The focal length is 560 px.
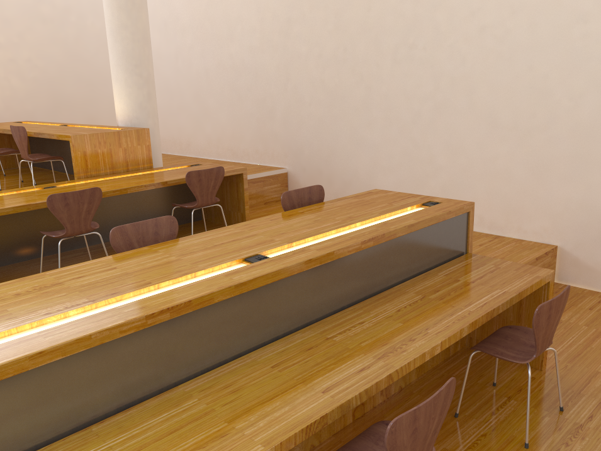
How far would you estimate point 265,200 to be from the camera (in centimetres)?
646

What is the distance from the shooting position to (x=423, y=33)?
503cm

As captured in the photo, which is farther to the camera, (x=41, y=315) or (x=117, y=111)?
(x=117, y=111)

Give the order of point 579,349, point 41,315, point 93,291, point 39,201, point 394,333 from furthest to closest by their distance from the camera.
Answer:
point 39,201, point 579,349, point 394,333, point 93,291, point 41,315

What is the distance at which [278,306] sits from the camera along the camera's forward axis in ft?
7.80

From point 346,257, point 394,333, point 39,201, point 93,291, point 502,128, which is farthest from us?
point 502,128

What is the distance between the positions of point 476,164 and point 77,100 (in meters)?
6.16

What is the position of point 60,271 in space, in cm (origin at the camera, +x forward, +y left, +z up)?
(239, 104, -20)

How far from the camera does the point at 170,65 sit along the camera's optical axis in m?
7.94

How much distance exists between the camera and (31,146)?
7481 mm

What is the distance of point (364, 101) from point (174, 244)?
11.3ft

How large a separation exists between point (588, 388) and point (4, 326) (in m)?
2.87

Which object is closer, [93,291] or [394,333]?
[93,291]

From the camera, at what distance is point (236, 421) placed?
5.95ft

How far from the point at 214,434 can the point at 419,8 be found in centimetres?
437

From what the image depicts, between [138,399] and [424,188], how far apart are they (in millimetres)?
3940

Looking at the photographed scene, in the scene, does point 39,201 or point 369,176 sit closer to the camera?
point 39,201

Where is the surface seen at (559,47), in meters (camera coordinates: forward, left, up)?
(4.25, -1.96, 1.34)

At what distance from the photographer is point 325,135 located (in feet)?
20.0

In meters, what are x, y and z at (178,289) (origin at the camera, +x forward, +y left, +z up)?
(2.13, 0.47, -0.25)

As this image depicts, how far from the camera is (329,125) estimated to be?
6037 mm

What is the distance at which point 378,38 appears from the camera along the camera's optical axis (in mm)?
5376

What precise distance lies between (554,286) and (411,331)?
262cm
